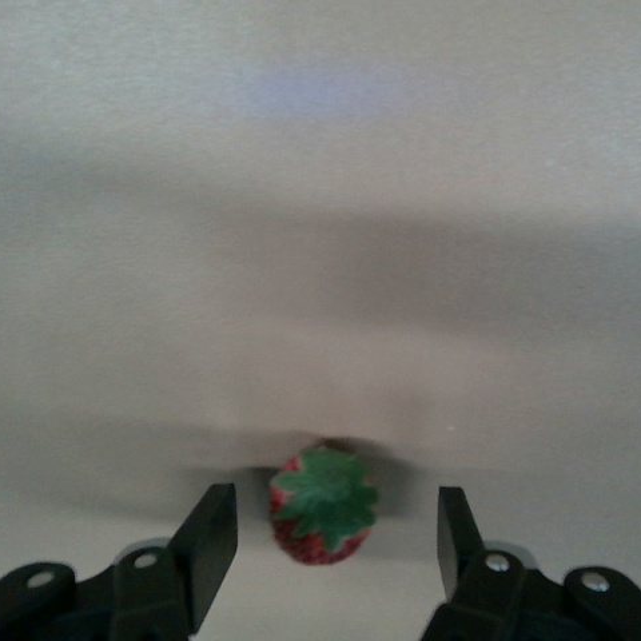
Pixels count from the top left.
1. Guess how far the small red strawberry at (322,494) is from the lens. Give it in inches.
Close to 5.7 inches.
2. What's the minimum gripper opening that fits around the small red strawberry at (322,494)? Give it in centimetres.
I'd put it at 3.0 centimetres.
